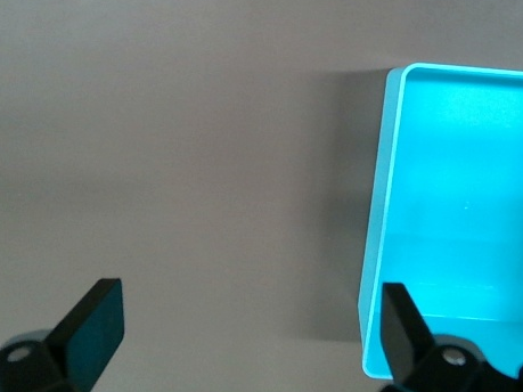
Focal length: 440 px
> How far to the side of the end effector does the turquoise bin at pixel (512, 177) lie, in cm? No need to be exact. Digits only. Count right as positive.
28
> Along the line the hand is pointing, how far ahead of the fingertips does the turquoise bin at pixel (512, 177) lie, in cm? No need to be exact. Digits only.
34
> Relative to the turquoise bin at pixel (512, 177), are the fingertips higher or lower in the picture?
lower
